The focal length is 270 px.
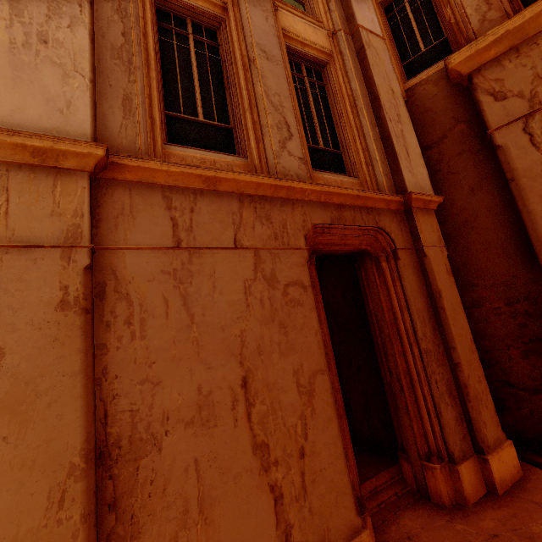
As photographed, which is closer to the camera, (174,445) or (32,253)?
(32,253)

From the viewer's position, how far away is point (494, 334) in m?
5.25

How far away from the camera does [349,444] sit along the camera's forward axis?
3.31 meters

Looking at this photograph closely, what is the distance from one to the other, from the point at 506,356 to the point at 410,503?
3.22 m

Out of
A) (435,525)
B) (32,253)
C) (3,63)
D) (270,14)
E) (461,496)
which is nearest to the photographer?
(32,253)

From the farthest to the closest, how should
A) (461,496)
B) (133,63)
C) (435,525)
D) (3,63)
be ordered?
(461,496) → (435,525) → (133,63) → (3,63)

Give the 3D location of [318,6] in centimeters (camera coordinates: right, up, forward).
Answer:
(104, 583, 597)

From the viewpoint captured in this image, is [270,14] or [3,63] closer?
[3,63]

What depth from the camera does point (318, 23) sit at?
5.81 m

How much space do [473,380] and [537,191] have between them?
11.5 feet

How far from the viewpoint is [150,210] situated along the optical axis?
2822 millimetres

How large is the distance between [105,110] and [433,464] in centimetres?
612

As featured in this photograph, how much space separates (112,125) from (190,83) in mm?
1803

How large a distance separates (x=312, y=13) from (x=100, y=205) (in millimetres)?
6505

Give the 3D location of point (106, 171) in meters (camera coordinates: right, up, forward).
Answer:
(-1.63, 0.98, 2.67)

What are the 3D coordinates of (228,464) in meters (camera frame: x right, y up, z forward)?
(-0.40, -1.80, 2.52)

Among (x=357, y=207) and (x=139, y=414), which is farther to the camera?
(x=357, y=207)

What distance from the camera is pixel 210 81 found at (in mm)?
4219

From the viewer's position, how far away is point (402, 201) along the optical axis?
15.6 feet

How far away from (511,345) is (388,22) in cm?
846

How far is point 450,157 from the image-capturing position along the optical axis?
5.92 metres

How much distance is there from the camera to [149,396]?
238cm

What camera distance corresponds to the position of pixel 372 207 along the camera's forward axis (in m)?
4.52
